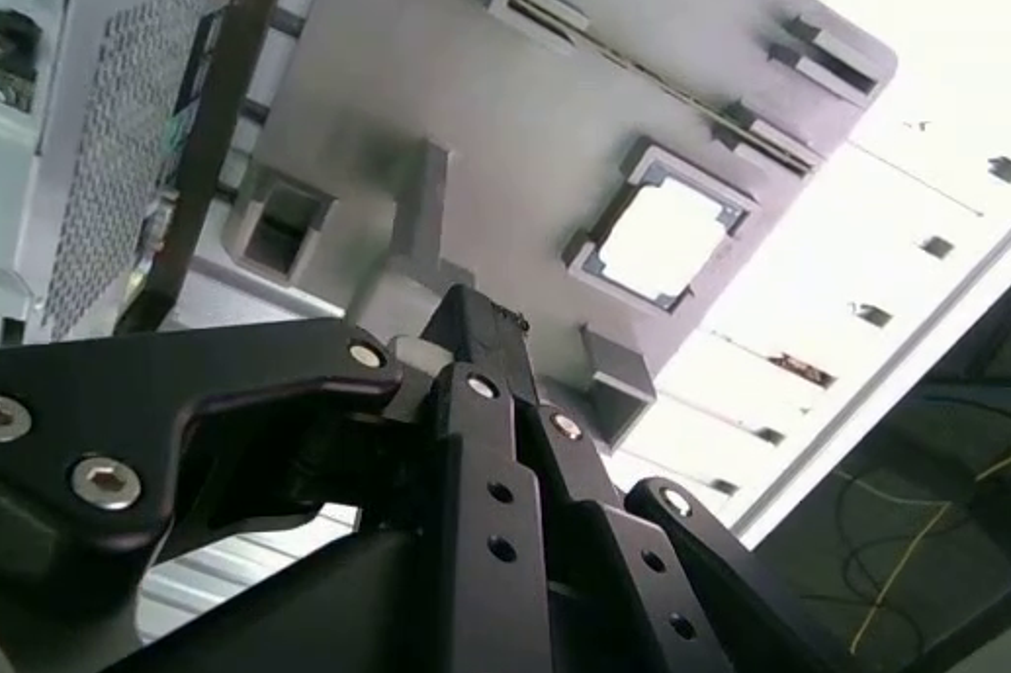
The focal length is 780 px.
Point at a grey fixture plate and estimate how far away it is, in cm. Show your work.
Position in the image: (405, 61)
Edge pixels: (307, 27), (779, 216)
Apparent size = √((779 − 307)² + (216 − 27)²) = 508 px
Real size ≈ 21.6 cm
Depth = focal length × real size ÷ apparent size = 780 × 21.6 ÷ 508 = 33.2 cm
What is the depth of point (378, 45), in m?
0.308
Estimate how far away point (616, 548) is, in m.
0.095
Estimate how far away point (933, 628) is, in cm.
164.8
